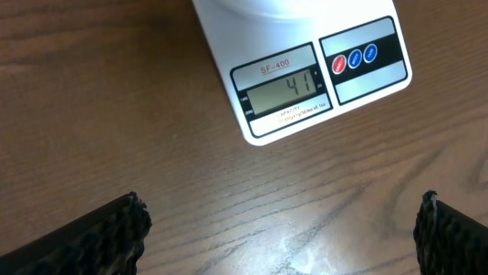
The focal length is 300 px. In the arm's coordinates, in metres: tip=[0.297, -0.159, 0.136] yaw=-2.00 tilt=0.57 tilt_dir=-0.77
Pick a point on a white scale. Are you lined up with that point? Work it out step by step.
White scale: pixel (311, 52)
Where the gripper would land: (245, 167)
Error right in the image ~ 0.046 m
Error up in the image ~ 0.088 m
Image right, in the arm's axes = (cos(yaw), sin(yaw)) = (cos(-2.00), sin(-2.00)) = (-0.416, -0.909)
Image up, in the arm's axes = (-sin(yaw), cos(yaw)) = (0.909, -0.416)
Move = error right * image right + error up * image up = 0.046 * (-0.416, -0.909) + 0.088 * (0.909, -0.416) = (0.061, -0.078) m
Target = tip + move = (0.297, -0.159) + (0.061, -0.078) = (0.358, -0.237) m
Length of the move = sqrt(0.061**2 + (-0.078)**2) = 0.099 m
Lined up (within 0.02 m)? 0.099 >= 0.02, so no
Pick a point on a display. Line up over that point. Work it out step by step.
Display: pixel (291, 88)
Where the gripper would land: (245, 167)
Error right in the image ~ 0.032 m
Error up in the image ~ 0.061 m
Image right, in the arm's axes = (cos(yaw), sin(yaw)) = (cos(-2.00), sin(-2.00)) = (-0.416, -0.909)
Image up, in the arm's axes = (-sin(yaw), cos(yaw)) = (0.909, -0.416)
Move = error right * image right + error up * image up = 0.032 * (-0.416, -0.909) + 0.061 * (0.909, -0.416) = (0.042, -0.054) m
Target = tip + move = (0.297, -0.159) + (0.042, -0.054) = (0.339, -0.213) m
Length of the move = sqrt(0.042**2 + (-0.054)**2) = 0.068 m
Lined up already (within 0.02 m)? 0.068 >= 0.02, so no
